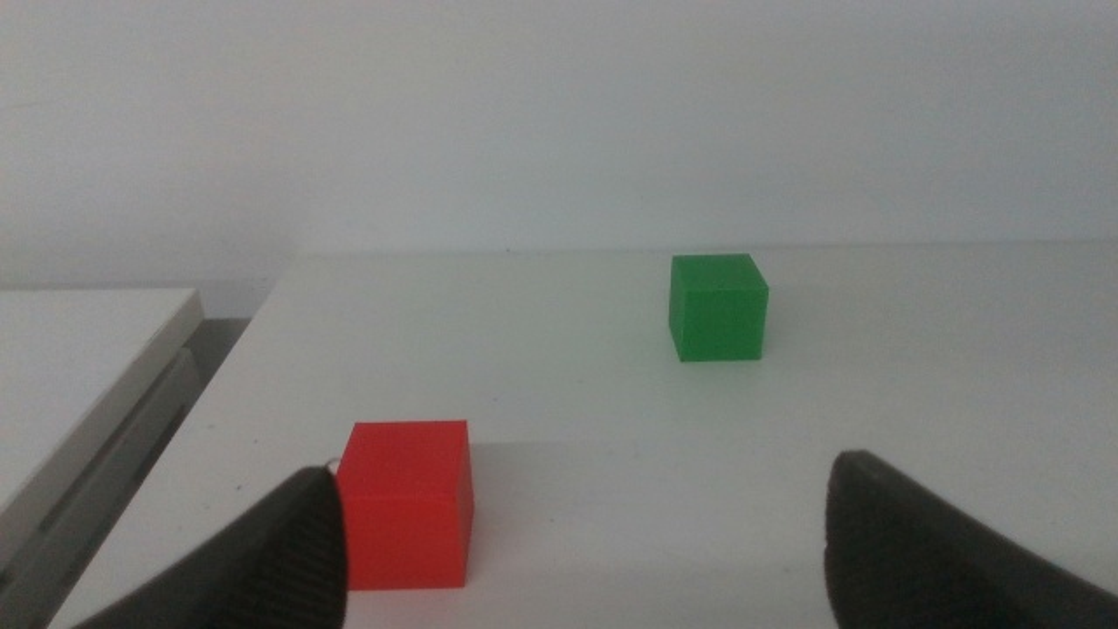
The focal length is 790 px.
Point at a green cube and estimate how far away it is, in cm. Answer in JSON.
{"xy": [717, 306], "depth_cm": 48.8}
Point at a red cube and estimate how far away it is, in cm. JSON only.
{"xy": [406, 500], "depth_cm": 32.0}
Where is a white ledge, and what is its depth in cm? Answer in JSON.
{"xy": [88, 385], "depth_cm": 48.3}
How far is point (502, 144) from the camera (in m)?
0.618
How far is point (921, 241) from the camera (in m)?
0.670
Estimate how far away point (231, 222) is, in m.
0.642
